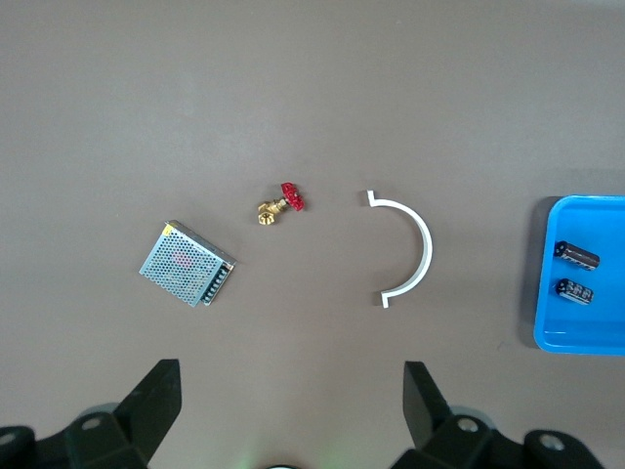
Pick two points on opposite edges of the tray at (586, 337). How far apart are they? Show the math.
Actual size ≈ 26.6 cm
Edges: (579, 195), (579, 354)
Apparent size = 354 − 195 = 159 px
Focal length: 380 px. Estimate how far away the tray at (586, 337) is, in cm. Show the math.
Distance = focal length × actual size ÷ apparent size = 380 × 26.6 ÷ 159 = 63.6 cm
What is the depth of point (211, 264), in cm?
62.6
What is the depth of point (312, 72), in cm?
60.3
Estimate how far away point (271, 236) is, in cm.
64.8
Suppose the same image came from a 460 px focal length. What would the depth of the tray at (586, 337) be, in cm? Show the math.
Distance = focal length × actual size ÷ apparent size = 460 × 26.6 ÷ 159 = 77.0 cm
